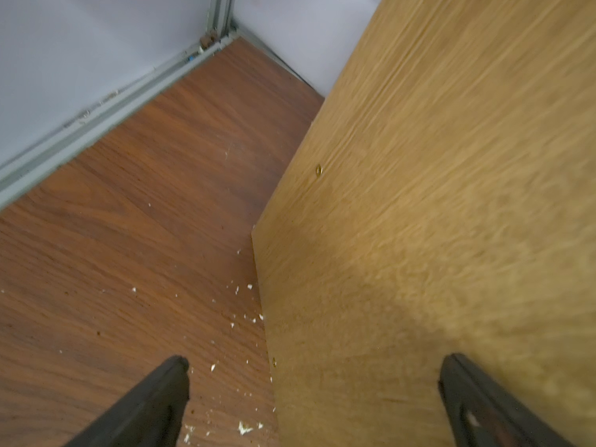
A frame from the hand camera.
What's the depth to the spot at (550, 165)? Approx. 70 millimeters.
The spot at (88, 182) is less than 400 millimeters from camera, true? Answer yes or no. Yes.
nearer the camera? the spot at (176, 64) or the spot at (582, 6) The spot at (582, 6).
How far does the spot at (446, 229) lie from the point of view of this shot? Approx. 98 millimeters.
Tell me the distance from the viewpoint to the spot at (310, 53). Approx. 484 millimeters.
What's the range from the camera to the spot at (430, 336)? Approx. 104 millimeters.
